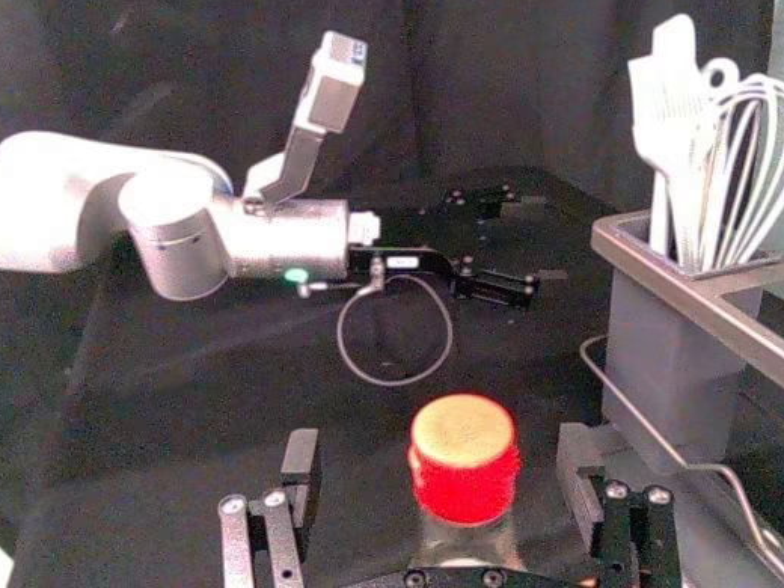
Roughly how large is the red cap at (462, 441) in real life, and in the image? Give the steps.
Real span ≈ 3.4 cm
Edges: (457, 396), (471, 522)
Span in the image = sqrt((471 - 457)^2 + (522 - 396)^2) = 127 px
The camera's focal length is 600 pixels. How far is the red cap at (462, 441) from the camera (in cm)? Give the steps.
Depth = focal length * real span / span in the image = 600 * 3.4 / 127 = 16.1 cm
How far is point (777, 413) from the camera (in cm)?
40.3
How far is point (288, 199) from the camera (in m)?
0.41
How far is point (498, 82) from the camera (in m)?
0.84
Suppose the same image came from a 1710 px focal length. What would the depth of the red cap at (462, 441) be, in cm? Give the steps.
Depth = focal length * real span / span in the image = 1710 * 3.4 / 127 = 45.8 cm
